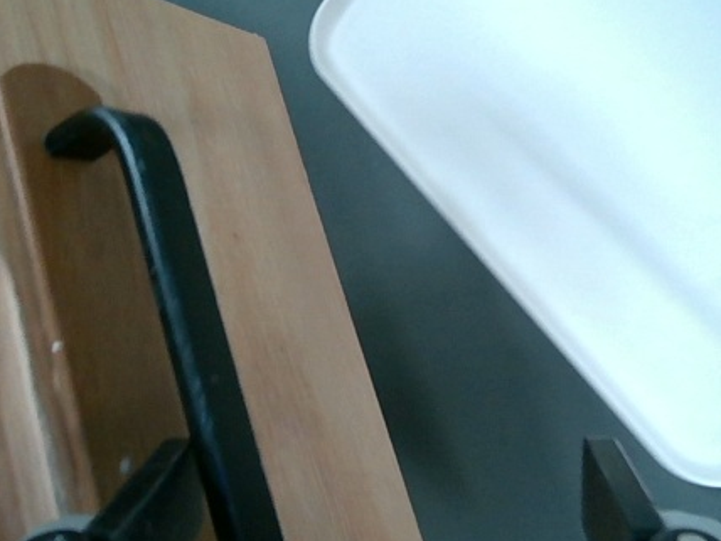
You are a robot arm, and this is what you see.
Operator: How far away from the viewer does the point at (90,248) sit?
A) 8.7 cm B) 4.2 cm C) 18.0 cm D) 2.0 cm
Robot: C)
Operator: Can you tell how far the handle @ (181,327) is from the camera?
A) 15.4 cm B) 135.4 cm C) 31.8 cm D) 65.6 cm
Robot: A)
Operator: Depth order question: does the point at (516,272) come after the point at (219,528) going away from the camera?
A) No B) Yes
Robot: B)
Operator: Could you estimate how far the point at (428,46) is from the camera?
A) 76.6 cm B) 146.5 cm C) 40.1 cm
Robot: C)
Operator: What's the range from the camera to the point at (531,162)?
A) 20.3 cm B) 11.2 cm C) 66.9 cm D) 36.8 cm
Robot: D)
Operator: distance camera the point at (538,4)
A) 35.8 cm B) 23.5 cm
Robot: A)
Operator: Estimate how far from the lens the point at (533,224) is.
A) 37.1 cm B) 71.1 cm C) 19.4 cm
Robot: A)
